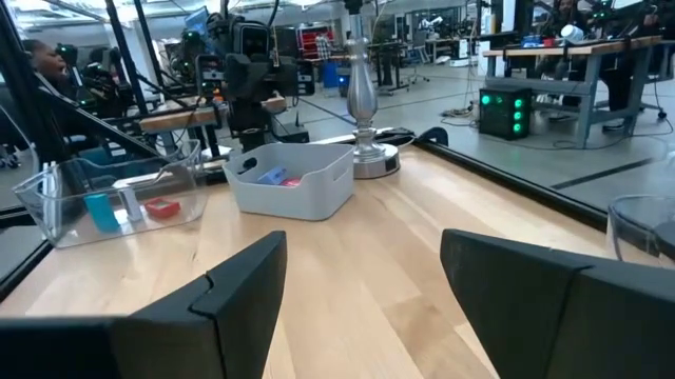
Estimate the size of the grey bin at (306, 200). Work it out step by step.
True size ≈ 20.7 cm
Edges: (226, 179), (353, 183)
Size in the image = √((353 − 226)² + (183 − 179)²) = 127 px
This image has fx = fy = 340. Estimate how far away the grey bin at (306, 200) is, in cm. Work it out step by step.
Distance = focal length × true size / size in the image = 340 × 20.7 / 127 = 55.4 cm
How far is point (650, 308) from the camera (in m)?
0.04
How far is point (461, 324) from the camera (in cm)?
30.2
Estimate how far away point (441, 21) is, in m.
4.84
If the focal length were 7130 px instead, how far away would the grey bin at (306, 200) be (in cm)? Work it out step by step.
Distance = focal length × true size / size in the image = 7130 × 20.7 / 127 = 1162.1 cm
